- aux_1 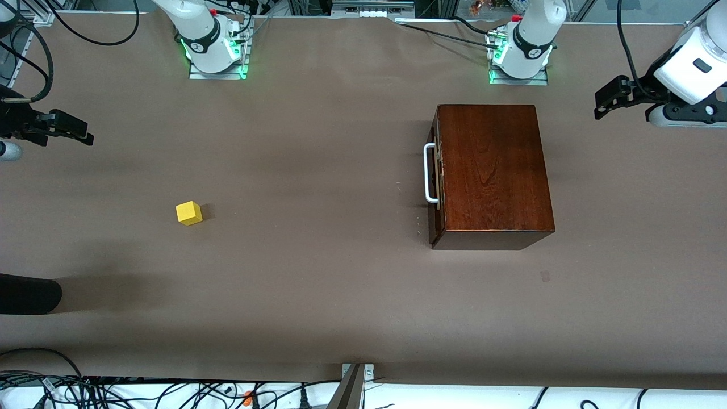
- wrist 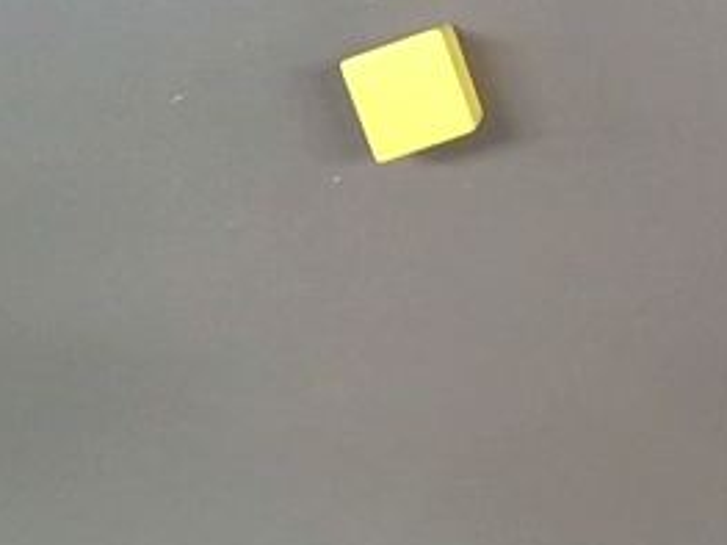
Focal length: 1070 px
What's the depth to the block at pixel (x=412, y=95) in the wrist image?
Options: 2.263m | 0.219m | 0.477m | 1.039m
0.477m
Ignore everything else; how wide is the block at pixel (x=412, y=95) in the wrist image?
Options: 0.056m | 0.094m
0.056m
